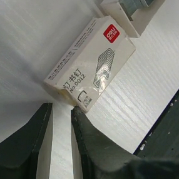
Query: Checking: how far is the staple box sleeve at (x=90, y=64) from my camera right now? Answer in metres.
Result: ~0.139 metres
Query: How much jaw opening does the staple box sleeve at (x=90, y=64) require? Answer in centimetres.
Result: ~3.2 centimetres
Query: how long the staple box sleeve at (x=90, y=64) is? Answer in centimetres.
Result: ~5.2 centimetres
